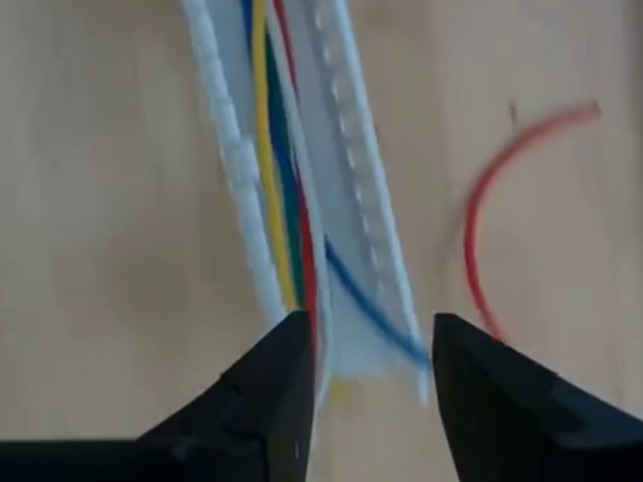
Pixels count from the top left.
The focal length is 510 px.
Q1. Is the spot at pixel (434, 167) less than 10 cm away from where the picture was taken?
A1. No.

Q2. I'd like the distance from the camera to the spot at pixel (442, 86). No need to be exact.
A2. Approximately 23 cm.

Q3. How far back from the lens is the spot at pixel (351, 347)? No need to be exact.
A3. Somewhere near 23 cm.

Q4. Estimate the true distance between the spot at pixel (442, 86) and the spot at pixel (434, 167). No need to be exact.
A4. 4 cm

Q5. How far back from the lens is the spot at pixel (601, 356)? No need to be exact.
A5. Maybe 26 cm.

